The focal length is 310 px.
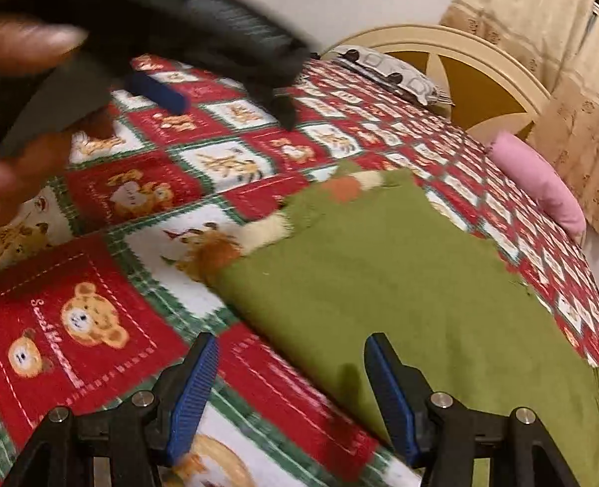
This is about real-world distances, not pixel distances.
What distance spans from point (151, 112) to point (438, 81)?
1641 millimetres

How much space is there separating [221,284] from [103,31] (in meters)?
0.127

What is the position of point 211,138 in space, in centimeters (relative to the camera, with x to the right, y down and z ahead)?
(-8.9, -10.9, 29.4)

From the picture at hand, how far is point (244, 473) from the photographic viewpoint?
0.089 metres

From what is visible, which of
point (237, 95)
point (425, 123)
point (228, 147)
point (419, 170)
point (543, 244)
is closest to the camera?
point (228, 147)

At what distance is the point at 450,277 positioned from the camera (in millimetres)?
224

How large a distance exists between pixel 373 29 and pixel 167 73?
5.317 ft

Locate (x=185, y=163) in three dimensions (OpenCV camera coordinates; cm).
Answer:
(-9.8, -7.0, 24.5)

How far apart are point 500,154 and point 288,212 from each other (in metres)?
1.160

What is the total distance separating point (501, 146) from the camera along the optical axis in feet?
3.195

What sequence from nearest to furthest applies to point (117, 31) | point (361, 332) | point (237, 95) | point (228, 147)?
point (117, 31), point (361, 332), point (228, 147), point (237, 95)

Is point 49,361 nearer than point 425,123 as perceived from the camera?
Yes

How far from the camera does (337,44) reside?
166.5cm

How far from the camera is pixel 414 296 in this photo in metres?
0.186

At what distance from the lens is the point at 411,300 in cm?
18.3

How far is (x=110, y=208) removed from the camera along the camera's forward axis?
172mm

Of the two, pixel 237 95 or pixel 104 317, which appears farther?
pixel 237 95

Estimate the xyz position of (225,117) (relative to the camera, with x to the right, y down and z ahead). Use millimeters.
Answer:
(-89, -156, 344)

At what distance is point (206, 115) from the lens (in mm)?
332

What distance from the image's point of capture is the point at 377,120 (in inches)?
25.91

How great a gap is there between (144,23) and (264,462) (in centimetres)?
16.8

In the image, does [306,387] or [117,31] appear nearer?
[117,31]

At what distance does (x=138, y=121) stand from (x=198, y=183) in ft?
0.424
